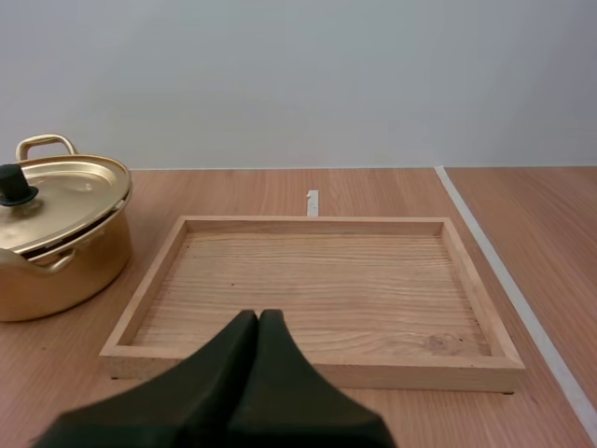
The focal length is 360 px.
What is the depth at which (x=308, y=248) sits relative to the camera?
331mm

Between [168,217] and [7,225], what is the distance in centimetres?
15.2

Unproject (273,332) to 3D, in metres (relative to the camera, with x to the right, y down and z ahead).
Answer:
(-0.007, 0.029, 0.098)

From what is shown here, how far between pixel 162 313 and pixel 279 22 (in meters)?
0.314

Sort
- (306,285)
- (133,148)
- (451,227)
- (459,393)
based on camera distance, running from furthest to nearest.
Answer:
(133,148) > (451,227) > (306,285) > (459,393)

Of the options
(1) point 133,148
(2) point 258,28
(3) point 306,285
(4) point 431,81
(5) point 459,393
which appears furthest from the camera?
(1) point 133,148

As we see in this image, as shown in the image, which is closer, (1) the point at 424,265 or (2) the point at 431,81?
(1) the point at 424,265

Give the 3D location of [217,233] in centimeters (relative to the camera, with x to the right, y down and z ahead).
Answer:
(-8.1, 0.6, 35.3)

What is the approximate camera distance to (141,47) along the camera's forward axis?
0.401 meters

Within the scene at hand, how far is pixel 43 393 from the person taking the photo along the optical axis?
232 millimetres

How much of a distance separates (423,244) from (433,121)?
0.614 ft

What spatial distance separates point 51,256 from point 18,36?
315 mm

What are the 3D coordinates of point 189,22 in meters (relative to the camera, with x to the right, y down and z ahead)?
(-0.119, -0.220, 0.385)

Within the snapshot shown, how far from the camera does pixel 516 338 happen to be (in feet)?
0.838

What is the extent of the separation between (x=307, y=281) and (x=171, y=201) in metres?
0.217

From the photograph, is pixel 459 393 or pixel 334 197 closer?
pixel 459 393

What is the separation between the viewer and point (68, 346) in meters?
0.261

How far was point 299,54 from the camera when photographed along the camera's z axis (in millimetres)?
400

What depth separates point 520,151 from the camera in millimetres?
458

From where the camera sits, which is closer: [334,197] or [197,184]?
[334,197]

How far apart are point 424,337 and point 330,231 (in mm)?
134

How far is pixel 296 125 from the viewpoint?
0.449m

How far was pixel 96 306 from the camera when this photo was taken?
29.3cm
